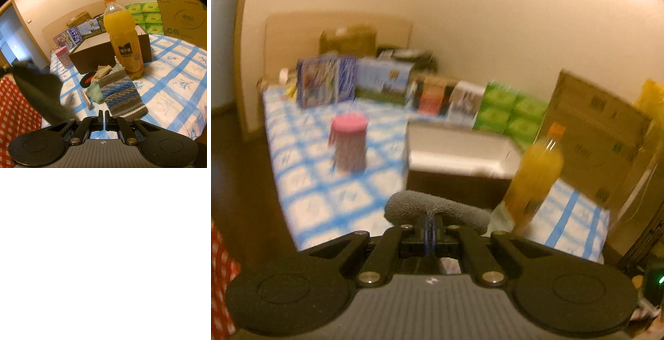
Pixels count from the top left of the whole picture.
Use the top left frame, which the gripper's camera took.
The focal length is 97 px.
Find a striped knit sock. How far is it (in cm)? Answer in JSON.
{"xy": [121, 93], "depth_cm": 25.5}
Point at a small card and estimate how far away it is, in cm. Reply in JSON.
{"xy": [86, 99], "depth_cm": 30.2}
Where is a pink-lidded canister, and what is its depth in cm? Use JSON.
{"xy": [63, 57], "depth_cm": 54.0}
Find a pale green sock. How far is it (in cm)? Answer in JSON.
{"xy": [94, 93], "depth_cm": 30.5}
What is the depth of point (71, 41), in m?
0.951
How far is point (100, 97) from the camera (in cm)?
28.8
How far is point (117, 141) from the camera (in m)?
0.061
